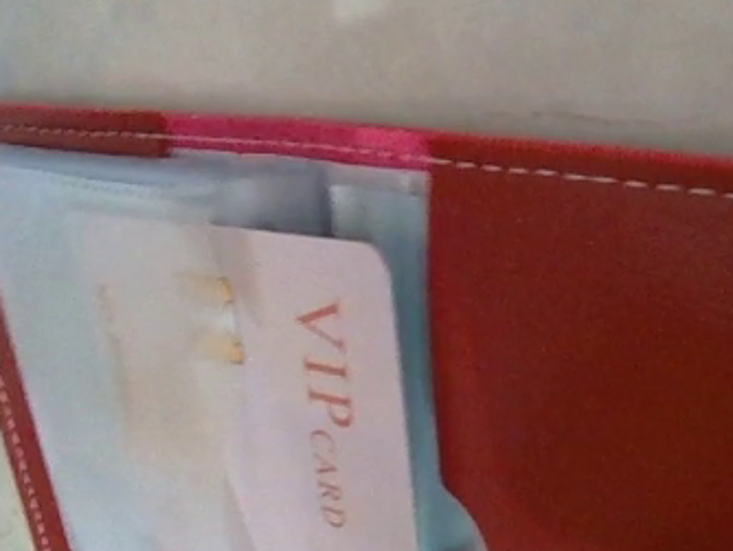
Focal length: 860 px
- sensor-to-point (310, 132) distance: 103 mm
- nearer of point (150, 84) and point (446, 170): point (446, 170)
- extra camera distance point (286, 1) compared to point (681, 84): 25 mm
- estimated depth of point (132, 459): 127 mm
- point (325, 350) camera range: 96 mm
